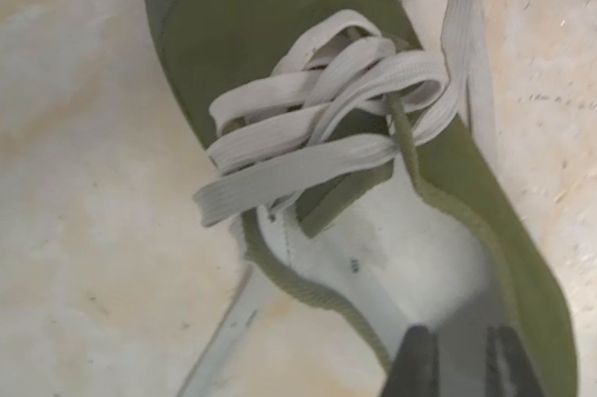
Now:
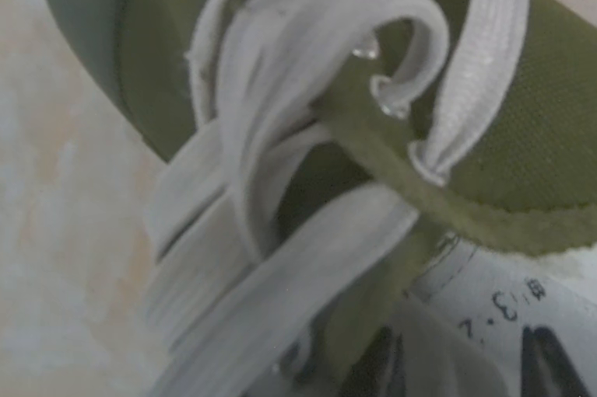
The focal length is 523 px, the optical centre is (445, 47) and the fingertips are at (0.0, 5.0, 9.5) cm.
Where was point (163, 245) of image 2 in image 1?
[240, 115]
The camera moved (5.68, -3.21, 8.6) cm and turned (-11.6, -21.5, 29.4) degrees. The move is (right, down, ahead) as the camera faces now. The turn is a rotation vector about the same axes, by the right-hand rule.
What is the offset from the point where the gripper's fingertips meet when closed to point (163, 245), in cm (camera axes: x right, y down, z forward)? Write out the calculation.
Same point in image 1: (240, 115)
Lens distortion: small
Corrected for the turn = (240, 115) rotated by (11.6, 21.5, -29.4) degrees = (469, 48)
Shift in x = 469 − 163 = 306 px
Pixels from centre = 469 − 445 = 24 px
Depth = (focal length × move right − pixels from centre × move ahead) / shift = (523 × 5.68 − 24 × 8.6) / 306 = (2970.64 − 206.4) / 306 = 2764.24 / 306 = 9.0 cm
Right of the camera ≈ -4.9 cm
Down from the camera ≈ 3.2 cm
From the fingertips = (right, down, depth) − fingertips = (-4.9, 3.2, 9.0) − (0.0, 5.0, 9.5) = (-4.9, -1.8, -0.5) cm
Between the fingers? no
